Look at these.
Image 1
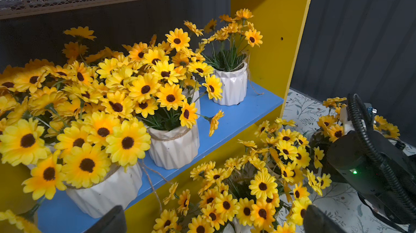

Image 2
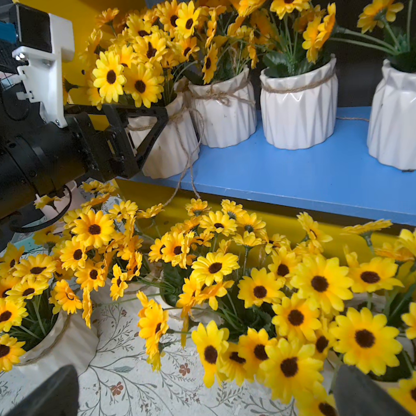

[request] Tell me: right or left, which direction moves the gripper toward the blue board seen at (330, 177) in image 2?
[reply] right
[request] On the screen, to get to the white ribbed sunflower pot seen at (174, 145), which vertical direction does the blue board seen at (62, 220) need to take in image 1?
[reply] up
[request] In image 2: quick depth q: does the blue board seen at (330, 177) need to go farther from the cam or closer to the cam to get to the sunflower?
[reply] closer
